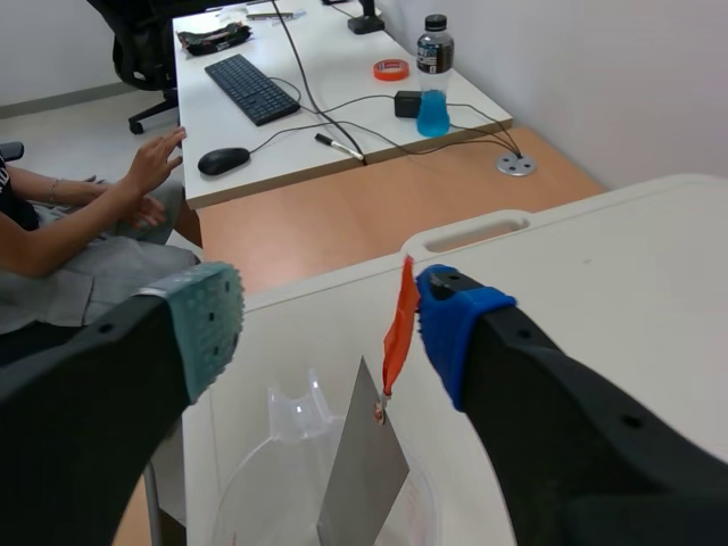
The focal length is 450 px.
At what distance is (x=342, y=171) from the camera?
89.2cm

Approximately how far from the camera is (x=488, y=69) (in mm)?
1010

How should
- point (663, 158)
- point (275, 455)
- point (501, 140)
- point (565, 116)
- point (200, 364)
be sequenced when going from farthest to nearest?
point (501, 140) → point (565, 116) → point (663, 158) → point (275, 455) → point (200, 364)

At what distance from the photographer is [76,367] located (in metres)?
0.082

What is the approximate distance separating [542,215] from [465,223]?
0.071 meters

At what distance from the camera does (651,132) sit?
0.662 metres

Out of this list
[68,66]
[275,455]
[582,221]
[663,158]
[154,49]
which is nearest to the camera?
[275,455]

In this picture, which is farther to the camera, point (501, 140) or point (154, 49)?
point (154, 49)

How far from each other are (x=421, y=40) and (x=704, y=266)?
0.639 m

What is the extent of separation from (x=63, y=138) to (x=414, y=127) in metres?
2.477

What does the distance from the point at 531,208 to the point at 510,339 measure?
713mm

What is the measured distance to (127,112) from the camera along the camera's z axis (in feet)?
8.781

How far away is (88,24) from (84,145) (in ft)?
2.336

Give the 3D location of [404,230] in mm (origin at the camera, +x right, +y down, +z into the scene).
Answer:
(56, -66, 744)

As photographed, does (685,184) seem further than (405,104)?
No

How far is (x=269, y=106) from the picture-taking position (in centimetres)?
103.5

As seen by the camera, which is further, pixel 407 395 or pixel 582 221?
pixel 582 221

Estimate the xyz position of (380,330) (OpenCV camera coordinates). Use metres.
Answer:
(0.007, 0.046, 0.344)

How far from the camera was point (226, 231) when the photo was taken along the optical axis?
77.4 cm

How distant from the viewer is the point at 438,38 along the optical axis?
0.787m

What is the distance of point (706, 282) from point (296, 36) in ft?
4.457

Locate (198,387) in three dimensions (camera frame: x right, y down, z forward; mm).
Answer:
(-49, 33, 125)

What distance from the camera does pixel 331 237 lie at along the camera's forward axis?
0.746m
